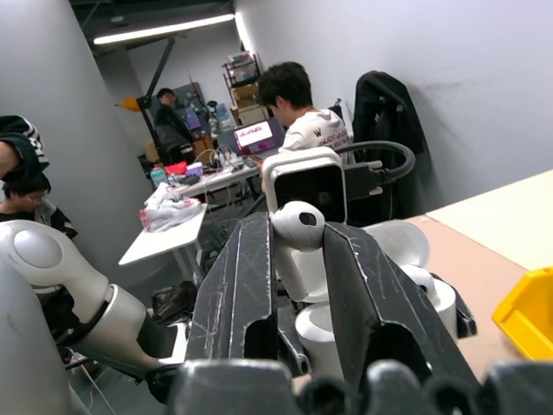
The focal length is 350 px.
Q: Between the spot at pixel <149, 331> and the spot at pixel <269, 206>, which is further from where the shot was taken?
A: The spot at pixel <149, 331>, it's more distant.
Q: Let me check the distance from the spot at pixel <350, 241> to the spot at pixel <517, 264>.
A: About 510 mm apart.
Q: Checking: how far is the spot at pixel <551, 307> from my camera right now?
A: The depth is 335 mm.
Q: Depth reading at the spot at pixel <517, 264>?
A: The depth is 473 mm.
